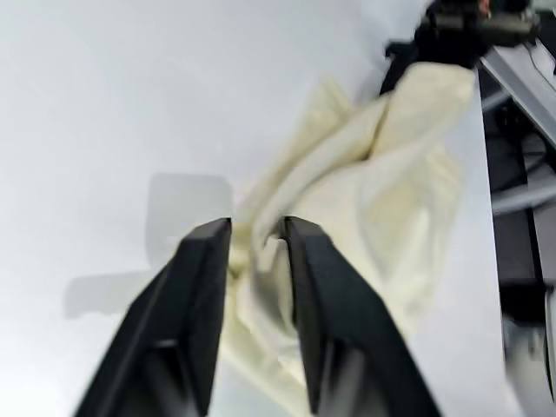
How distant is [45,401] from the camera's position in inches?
4.26

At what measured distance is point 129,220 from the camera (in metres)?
0.14

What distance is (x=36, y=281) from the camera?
119 millimetres

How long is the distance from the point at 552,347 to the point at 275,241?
295mm

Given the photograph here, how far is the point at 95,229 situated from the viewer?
13.7cm

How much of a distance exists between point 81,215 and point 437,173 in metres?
0.32

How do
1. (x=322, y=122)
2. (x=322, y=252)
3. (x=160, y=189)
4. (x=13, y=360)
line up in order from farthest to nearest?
(x=322, y=122)
(x=160, y=189)
(x=13, y=360)
(x=322, y=252)

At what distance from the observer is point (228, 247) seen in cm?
8.4

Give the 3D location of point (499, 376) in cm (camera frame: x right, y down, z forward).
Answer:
(19.8, 14.0, 23.2)

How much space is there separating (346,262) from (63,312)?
0.13m

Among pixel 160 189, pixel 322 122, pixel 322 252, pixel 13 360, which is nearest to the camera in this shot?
pixel 322 252

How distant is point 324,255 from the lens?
0.231 feet

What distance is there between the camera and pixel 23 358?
10.9 centimetres

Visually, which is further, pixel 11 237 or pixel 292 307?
pixel 11 237

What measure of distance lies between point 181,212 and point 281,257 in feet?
0.30

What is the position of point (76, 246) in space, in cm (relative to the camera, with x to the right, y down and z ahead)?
(-10.0, 1.3, 13.1)

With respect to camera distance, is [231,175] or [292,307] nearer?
[292,307]

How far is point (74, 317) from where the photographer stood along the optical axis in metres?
0.12

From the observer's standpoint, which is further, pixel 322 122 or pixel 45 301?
pixel 322 122

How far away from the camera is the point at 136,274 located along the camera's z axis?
5.43 inches

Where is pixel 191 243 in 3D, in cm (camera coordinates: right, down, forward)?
(-2.4, 0.7, 7.3)

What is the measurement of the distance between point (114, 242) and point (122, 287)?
0.02 m

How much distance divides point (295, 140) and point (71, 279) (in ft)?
0.56
